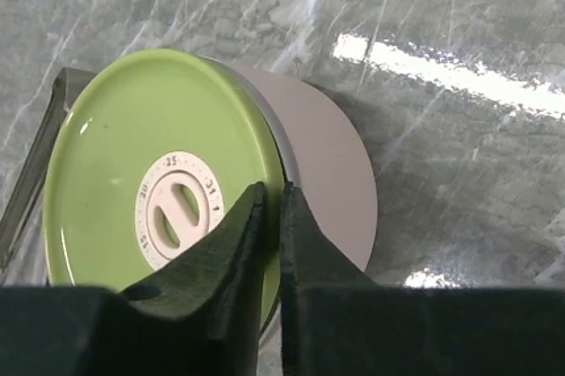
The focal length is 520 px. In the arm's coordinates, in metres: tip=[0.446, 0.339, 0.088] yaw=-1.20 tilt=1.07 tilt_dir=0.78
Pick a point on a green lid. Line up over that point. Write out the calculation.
Green lid: at (160, 103)
Spot straight below the gripper: (339, 193)
Gap right in the picture ≈ -0.048 m
Gap up in the picture ≈ 0.031 m
Picture right, in the arm's axes = (cos(yaw), sin(yaw)) = (cos(-1.20), sin(-1.20)) = (0.362, -0.932)
Picture up, in the arm's axes = (-sin(yaw), cos(yaw)) = (0.932, 0.362)
Move = gap right · picture right + gap up · picture up = -0.048 · (0.362, -0.932) + 0.031 · (0.932, 0.362) = (0.012, 0.056) m
New position = tip + move = (0.446, 0.339) + (0.012, 0.056) = (0.458, 0.395) m
Length of the move = √(0.012² + 0.056²) = 0.057 m
Lined up before the move (within 0.02 m)? 0.057 ≥ 0.02, so no
